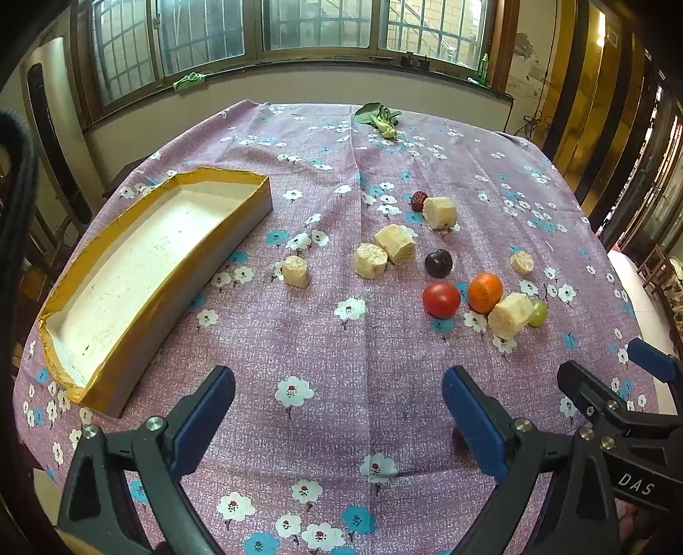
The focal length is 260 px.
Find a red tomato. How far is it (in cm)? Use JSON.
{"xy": [439, 297], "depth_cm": 20.1}
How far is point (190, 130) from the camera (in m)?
0.407
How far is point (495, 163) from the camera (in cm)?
43.2
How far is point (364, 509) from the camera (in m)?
0.125
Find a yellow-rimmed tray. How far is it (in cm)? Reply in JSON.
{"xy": [115, 305], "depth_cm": 20.9}
